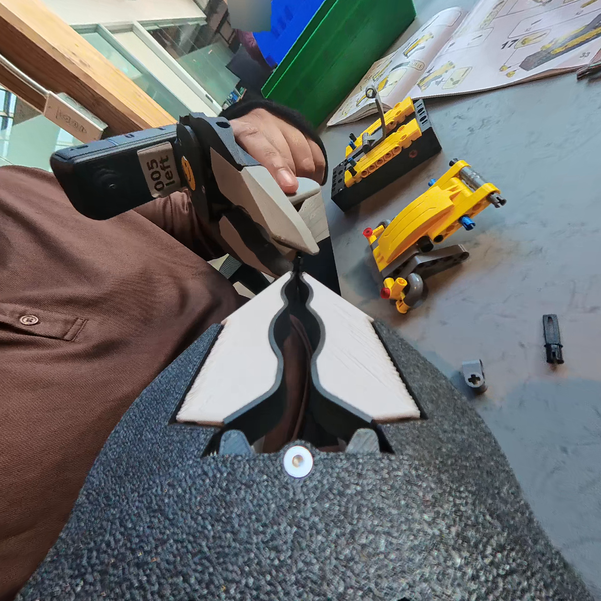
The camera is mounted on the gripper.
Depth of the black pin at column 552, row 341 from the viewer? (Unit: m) 0.109 meters
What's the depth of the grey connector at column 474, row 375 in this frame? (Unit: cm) 12.3 centimeters
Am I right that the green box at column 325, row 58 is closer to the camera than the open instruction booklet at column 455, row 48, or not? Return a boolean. False
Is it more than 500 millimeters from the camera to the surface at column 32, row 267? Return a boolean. False
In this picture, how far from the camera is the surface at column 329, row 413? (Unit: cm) 7.2 centimeters
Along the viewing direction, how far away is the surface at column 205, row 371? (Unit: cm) 7.6 centimeters
